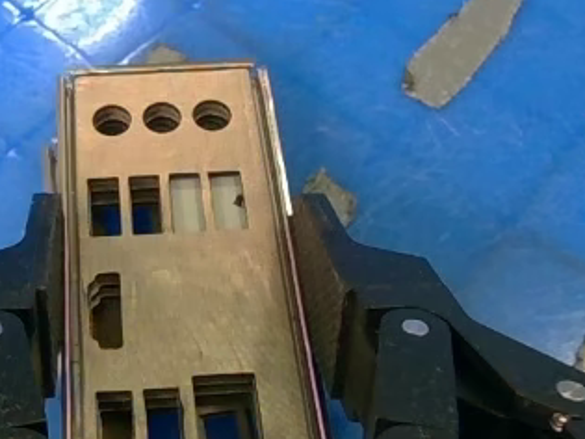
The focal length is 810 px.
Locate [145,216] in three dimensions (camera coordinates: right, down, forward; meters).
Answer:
(-0.031, -0.001, 0.166)

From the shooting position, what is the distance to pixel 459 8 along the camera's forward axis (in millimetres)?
210

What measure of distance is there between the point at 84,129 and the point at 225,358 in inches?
2.31

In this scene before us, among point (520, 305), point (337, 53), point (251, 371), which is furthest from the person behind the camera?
point (337, 53)

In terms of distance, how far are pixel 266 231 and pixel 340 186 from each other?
0.074ft

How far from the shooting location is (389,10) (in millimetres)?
207

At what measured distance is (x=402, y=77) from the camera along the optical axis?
0.196 meters

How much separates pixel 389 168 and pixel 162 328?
0.063m

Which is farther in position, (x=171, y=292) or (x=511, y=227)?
(x=511, y=227)

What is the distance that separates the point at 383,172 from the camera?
0.182 m

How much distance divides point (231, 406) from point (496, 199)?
0.239 ft

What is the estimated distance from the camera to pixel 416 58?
200 millimetres

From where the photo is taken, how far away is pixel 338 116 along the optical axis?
0.189 m

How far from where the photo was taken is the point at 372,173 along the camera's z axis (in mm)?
181

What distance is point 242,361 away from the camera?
0.150 m

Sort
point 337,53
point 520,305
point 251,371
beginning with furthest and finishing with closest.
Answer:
1. point 337,53
2. point 520,305
3. point 251,371

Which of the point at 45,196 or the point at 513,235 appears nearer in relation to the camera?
the point at 45,196

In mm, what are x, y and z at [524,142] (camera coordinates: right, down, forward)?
(49, -17, 191)

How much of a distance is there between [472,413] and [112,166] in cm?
8.7

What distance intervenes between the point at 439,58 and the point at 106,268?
0.096 metres

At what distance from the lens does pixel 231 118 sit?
0.578ft

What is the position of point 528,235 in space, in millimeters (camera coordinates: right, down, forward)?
(47, 3, 179)
